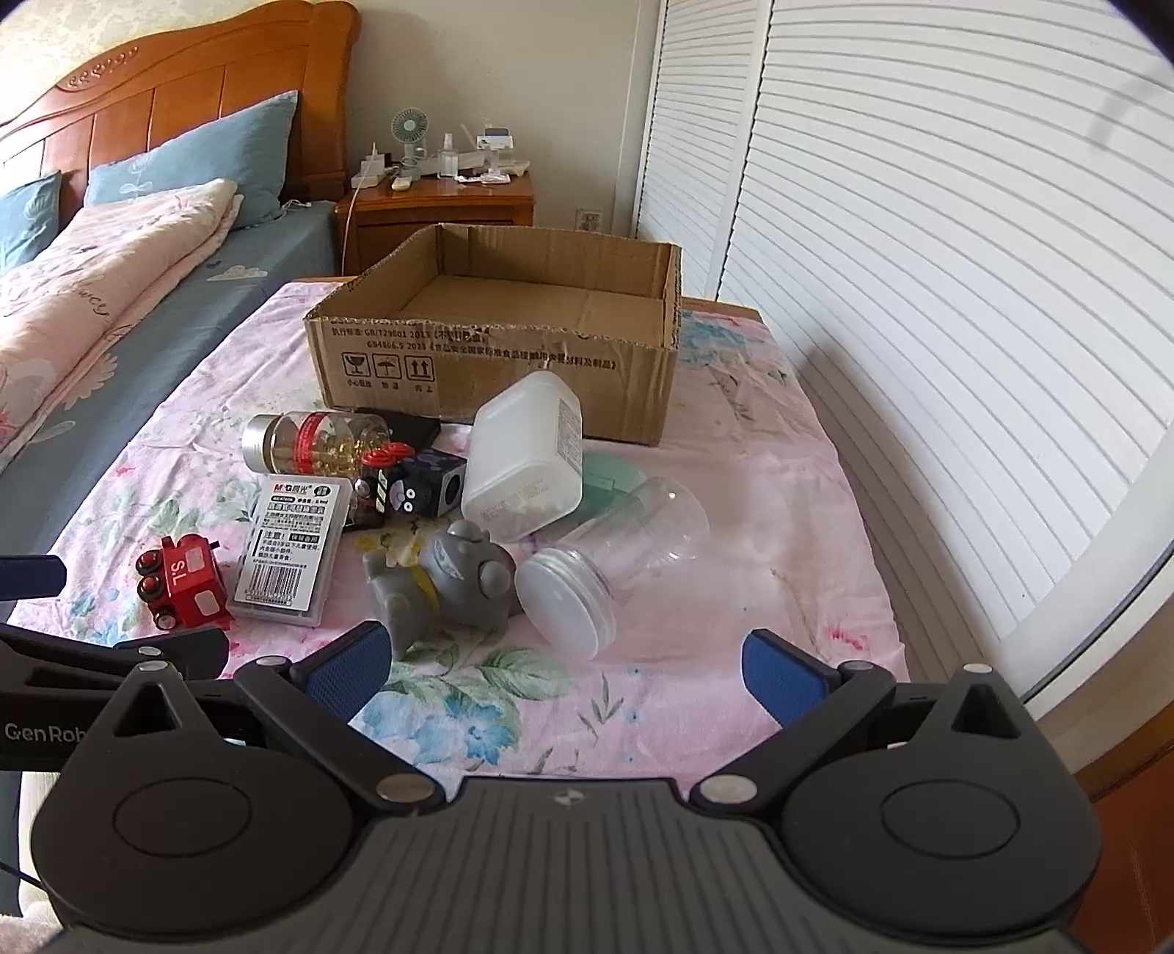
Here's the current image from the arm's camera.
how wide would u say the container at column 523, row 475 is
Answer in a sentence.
That'd be about 65 mm.
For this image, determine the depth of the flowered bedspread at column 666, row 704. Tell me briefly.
Estimated at 236 mm.
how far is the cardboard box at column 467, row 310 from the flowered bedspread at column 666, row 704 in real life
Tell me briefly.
Estimated: 391 mm.
